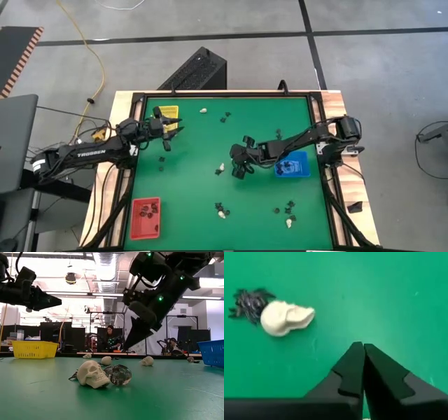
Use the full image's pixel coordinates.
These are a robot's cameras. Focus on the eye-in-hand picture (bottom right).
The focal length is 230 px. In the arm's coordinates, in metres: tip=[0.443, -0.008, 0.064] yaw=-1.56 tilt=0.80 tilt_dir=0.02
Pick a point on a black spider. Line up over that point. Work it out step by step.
Black spider: at (247, 303)
Going straight down, the gripper lands at: (360, 369)
Offset right in the picture: about -0.080 m
Offset up in the picture: about 0.045 m
Picture right, in the arm's axes = (cos(yaw), sin(yaw)) = (cos(-1.56), sin(-1.56)) = (0.011, -1.000)
Picture up, in the arm's axes = (-sin(yaw), cos(yaw)) = (1.000, 0.011)
Move = offset right * picture right + offset up * picture up = -0.080 * (0.011, -1.000) + 0.045 * (1.000, 0.011) = (0.044, 0.080) m
New position = tip + move = (0.443, -0.008) + (0.044, 0.080) = (0.487, 0.072) m
Length of the move = sqrt(0.044^2 + 0.080^2) = 0.091 m
Lined up already (within 0.02 m)? 0.091 >= 0.02, so no
